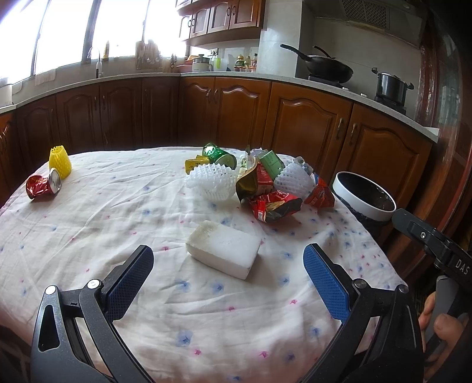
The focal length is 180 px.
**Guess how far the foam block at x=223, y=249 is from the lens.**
roughly 194 mm

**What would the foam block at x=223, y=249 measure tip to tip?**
roughly 78 mm

